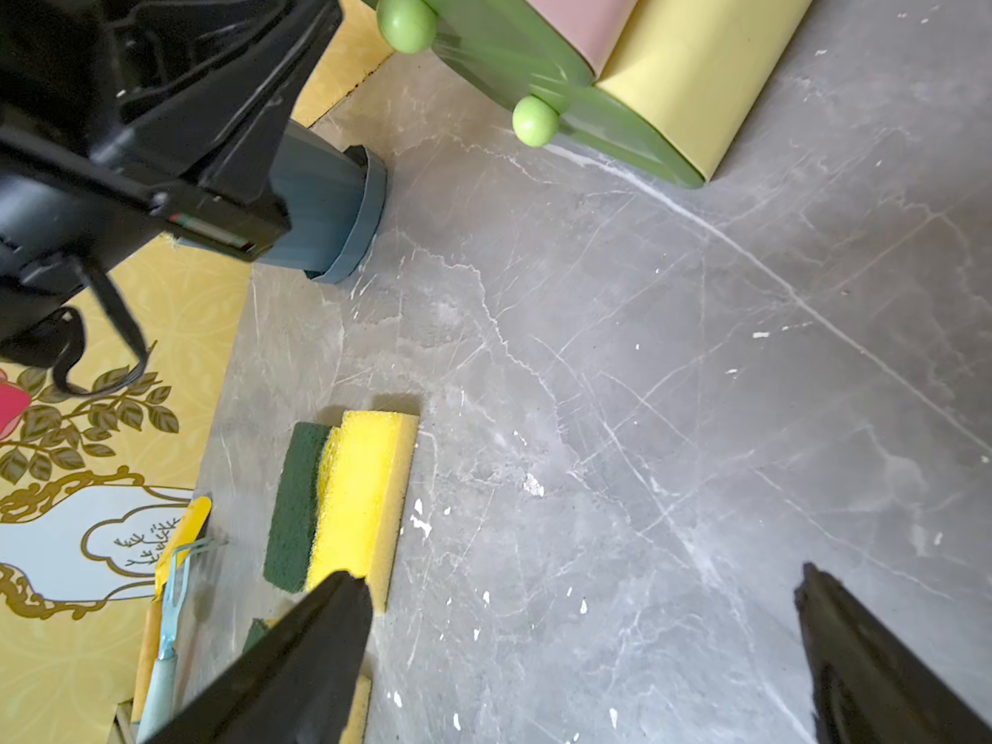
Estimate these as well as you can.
<question>Pulling a string tight with the round light green knob at 535,117 as the anchor and the pale sponge at 362,475 as the far end, which way does it stretch in the image, left or right?</question>
<answer>left</answer>
<question>If this photo were rotated 180 degrees, which side of the round light green knob at 535,117 would the pale sponge at 362,475 be on: right or left?</question>
<answer>right</answer>
<question>If the photo were read like a map with north at the top, which of the round light green knob at 535,117 or the pale sponge at 362,475 would be further south?</question>
<answer>the pale sponge</answer>
